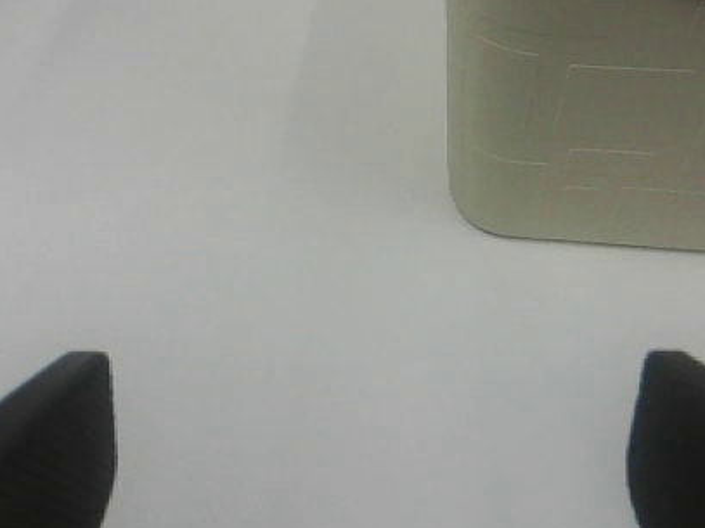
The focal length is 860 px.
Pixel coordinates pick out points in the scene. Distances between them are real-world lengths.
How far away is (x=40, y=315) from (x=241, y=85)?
6.69 inches

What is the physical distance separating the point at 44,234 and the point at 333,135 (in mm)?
156

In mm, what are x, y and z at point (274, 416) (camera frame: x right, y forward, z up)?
(-33, 378, -65)

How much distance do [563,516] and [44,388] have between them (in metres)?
0.286

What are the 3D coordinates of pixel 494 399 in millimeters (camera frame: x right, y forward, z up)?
(61, 380, -58)

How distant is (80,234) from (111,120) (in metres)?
0.077

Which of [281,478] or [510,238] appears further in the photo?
[510,238]

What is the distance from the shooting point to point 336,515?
1.161ft

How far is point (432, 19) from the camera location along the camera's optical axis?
52.1 centimetres

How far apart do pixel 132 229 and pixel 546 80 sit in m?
0.221

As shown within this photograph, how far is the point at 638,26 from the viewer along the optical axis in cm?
29.5

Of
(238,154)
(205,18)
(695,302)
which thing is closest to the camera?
(695,302)

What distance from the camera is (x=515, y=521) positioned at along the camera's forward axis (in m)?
0.350

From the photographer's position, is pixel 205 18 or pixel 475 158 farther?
pixel 205 18

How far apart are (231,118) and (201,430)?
18.1cm

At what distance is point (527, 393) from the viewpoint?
38.1 cm

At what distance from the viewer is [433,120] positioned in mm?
474

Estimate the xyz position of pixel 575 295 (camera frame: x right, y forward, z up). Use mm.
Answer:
(105, 408, -15)

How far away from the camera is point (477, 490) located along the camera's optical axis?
0.357 m

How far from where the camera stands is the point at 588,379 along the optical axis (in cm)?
38.4

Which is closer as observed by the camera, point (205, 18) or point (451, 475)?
point (451, 475)

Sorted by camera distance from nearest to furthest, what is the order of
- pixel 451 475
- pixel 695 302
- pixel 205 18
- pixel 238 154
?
1. pixel 451 475
2. pixel 695 302
3. pixel 238 154
4. pixel 205 18

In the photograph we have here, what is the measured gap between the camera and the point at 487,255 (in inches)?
16.62
